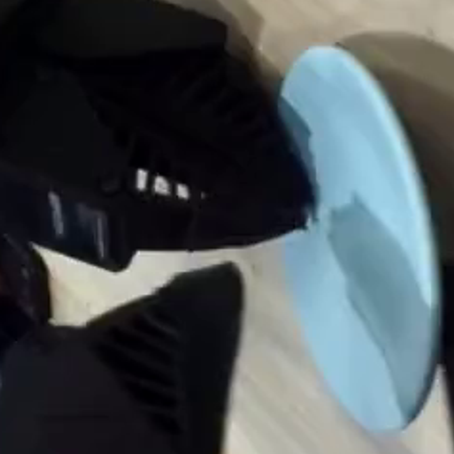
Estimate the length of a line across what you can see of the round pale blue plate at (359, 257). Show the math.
Actual span ≈ 10.7 cm
Edges: (322, 46), (392, 430)
Span in the image = √((392 - 322)² + (430 - 46)²) = 390 px
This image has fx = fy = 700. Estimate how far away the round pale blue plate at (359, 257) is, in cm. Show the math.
Distance from the camera = focal length × actual span / span in the image = 700 × 10.7 / 390 = 19.2 cm
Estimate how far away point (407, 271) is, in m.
0.174
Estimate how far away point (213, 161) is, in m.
0.217
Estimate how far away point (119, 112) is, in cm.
20.9
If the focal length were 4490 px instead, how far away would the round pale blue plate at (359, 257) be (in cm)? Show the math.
Distance from the camera = focal length × actual span / span in the image = 4490 × 10.7 / 390 = 123.2 cm
